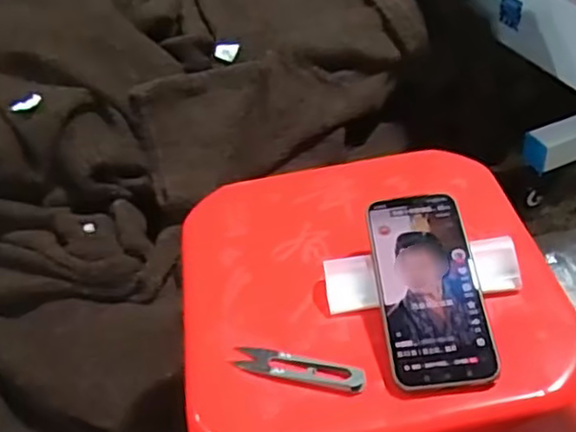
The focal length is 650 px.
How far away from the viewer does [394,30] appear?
3.486ft

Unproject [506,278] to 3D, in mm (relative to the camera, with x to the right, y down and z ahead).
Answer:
(171, 49, 508)

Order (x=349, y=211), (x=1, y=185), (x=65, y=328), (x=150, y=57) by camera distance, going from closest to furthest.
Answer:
(x=349, y=211)
(x=65, y=328)
(x=1, y=185)
(x=150, y=57)

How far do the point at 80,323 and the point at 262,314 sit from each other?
1.236 feet

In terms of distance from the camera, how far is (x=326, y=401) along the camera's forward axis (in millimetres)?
459

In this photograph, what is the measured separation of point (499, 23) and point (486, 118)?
11.92 inches

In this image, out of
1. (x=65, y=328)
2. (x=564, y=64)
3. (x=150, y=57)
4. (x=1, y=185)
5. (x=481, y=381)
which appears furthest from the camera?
(x=564, y=64)

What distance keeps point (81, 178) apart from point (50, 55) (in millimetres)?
180

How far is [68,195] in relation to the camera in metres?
0.93

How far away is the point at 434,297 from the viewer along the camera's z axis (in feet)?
1.59

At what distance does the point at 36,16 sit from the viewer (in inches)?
37.59

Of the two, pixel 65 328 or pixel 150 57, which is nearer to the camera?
pixel 65 328

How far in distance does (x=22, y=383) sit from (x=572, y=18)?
44.14 inches

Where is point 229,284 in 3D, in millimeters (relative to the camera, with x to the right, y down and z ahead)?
(-49, 57, 551)

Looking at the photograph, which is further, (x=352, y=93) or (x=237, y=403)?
(x=352, y=93)

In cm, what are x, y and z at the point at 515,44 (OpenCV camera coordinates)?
(49.6, -37.3, 140.8)

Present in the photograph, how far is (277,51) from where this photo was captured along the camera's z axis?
102.5 cm

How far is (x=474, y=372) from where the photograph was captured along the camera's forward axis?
452 mm

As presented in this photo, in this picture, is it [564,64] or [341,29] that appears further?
[564,64]

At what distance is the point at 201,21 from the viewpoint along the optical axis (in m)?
1.06

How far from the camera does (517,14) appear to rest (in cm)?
136.2

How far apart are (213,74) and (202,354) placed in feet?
2.01

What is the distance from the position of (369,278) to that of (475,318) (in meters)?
0.09
